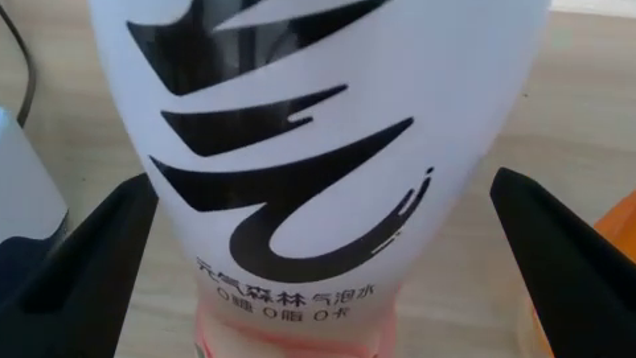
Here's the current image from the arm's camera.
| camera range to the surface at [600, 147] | 31.0 centimeters |
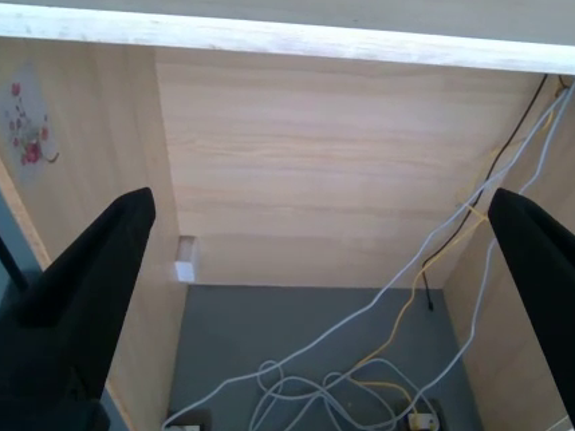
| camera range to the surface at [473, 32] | 25.1 centimeters |
